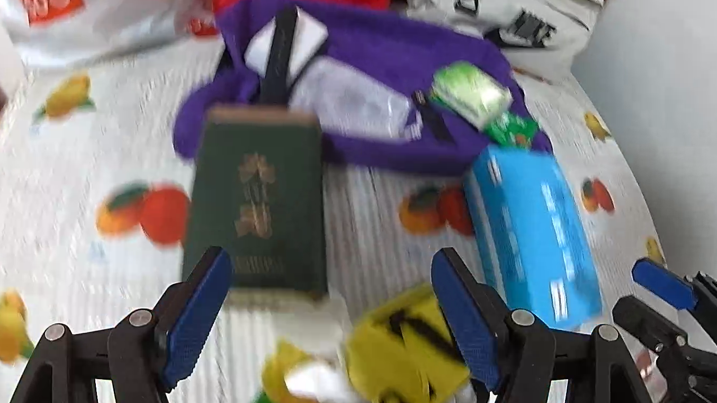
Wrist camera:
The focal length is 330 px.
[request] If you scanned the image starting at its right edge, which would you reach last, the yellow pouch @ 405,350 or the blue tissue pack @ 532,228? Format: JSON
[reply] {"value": "the yellow pouch"}
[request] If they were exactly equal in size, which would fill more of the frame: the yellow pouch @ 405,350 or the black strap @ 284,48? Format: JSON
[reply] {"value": "the yellow pouch"}
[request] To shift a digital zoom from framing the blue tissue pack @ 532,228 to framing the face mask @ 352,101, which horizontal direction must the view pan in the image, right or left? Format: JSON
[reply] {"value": "left"}
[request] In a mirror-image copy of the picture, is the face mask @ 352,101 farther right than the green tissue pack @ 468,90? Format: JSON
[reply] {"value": "yes"}
